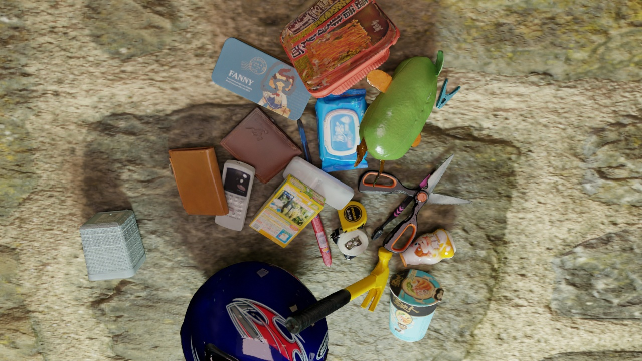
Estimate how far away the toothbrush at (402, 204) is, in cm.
91.8
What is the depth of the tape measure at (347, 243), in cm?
93.2
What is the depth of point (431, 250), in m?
0.895
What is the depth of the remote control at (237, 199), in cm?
88.1
